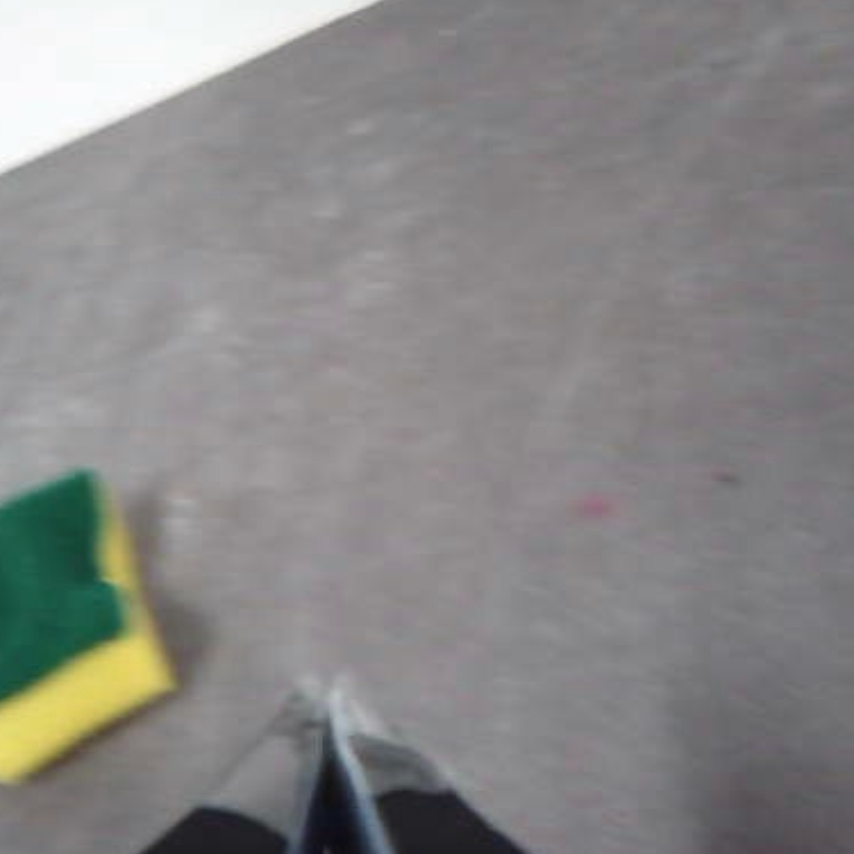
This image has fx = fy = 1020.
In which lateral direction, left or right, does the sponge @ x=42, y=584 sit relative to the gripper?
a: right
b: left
b: left
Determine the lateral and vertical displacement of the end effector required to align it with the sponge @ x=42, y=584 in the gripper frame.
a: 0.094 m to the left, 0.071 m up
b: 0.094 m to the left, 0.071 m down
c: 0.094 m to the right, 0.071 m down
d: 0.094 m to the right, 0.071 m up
b: 0.094 m to the left, 0.071 m down
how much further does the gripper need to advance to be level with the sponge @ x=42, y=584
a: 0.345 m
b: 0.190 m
b: 0.190 m
